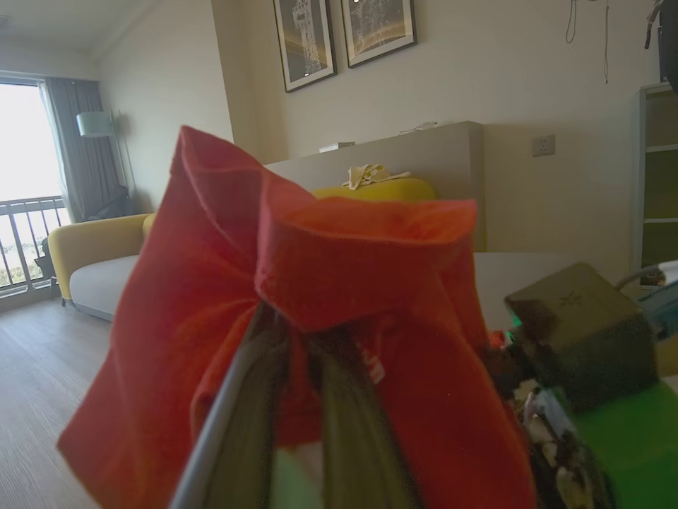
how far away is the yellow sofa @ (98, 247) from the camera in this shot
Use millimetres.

2353 millimetres

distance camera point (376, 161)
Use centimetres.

161 centimetres

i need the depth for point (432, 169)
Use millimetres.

1493 millimetres

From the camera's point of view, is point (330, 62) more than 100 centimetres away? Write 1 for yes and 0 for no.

1

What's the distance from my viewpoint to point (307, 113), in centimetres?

212 centimetres

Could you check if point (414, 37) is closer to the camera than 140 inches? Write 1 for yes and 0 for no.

1

